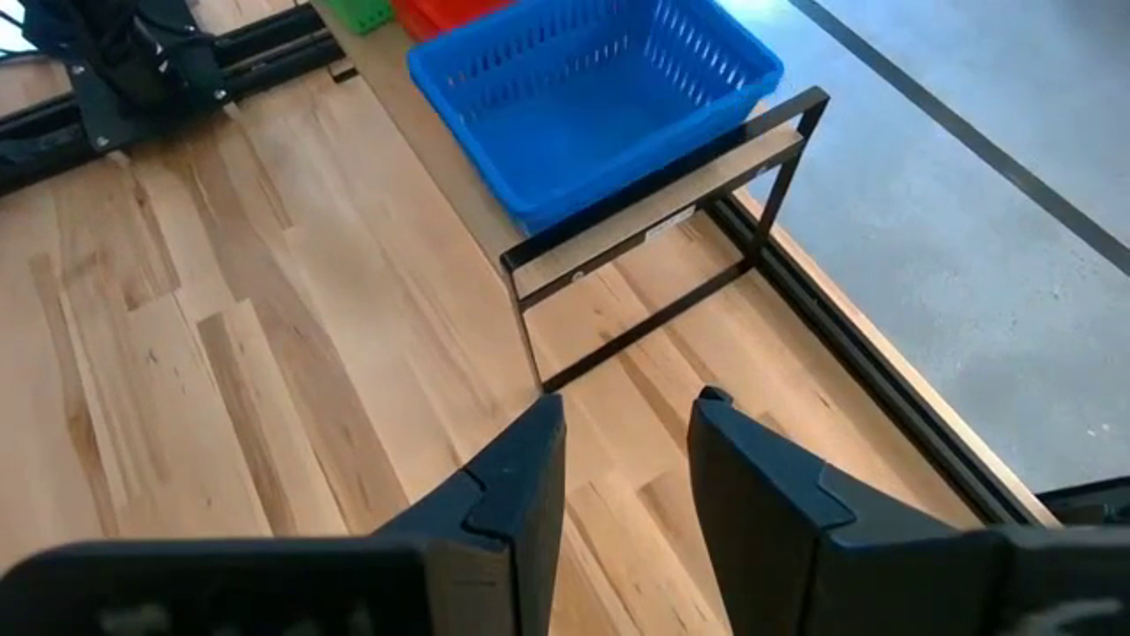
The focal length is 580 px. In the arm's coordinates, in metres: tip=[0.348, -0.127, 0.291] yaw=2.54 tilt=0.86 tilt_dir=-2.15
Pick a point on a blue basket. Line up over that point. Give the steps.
Blue basket: at (578, 89)
Spot straight below the gripper: (611, 569)
Error right in the picture ≈ -0.017 m
Error up in the picture ≈ 0.266 m
Picture right, in the arm's axes = (cos(yaw), sin(yaw)) = (cos(2.54), sin(2.54)) = (-0.824, 0.566)
Picture up, in the arm's axes = (-sin(yaw), cos(yaw)) = (-0.566, -0.824)
Move = error right * picture right + error up * picture up = -0.017 * (-0.824, 0.566) + 0.266 * (-0.566, -0.824) = (-0.137, -0.229) m
Goal = tip + move = (0.348, -0.127) + (-0.137, -0.229) = (0.211, -0.356) m
Length of the move = sqrt((-0.137)^2 + (-0.229)^2) = 0.267 m
Lined up already (within 0.02 m)? 0.267 >= 0.02, so no
